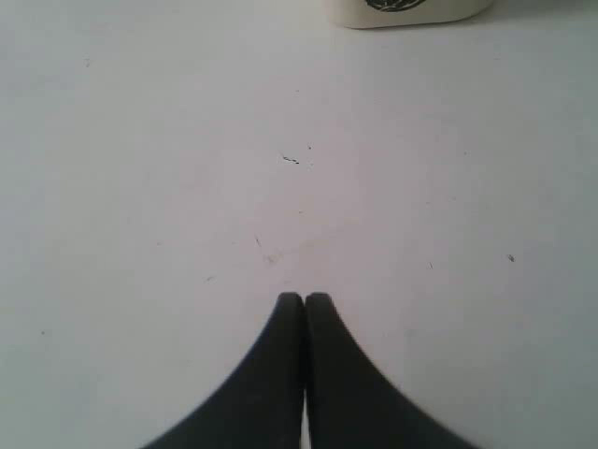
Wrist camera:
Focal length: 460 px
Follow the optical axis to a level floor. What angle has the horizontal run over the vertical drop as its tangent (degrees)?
~39°
